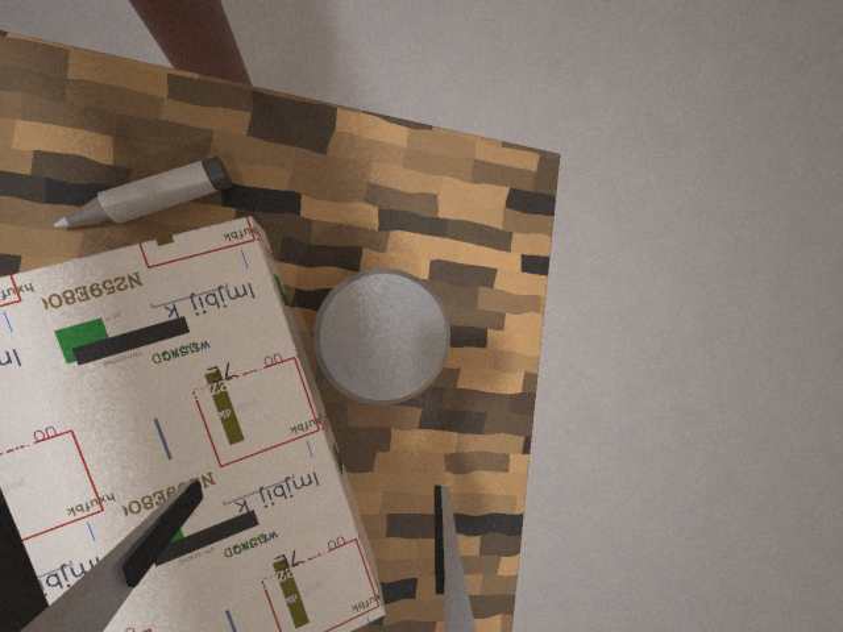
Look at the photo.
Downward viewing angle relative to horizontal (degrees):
77
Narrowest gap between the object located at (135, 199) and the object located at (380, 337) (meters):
0.09
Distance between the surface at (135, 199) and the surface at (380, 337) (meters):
0.16
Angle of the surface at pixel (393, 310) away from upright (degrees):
90
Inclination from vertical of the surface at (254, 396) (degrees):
90
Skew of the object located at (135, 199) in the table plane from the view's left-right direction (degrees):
23
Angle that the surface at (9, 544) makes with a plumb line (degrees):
0
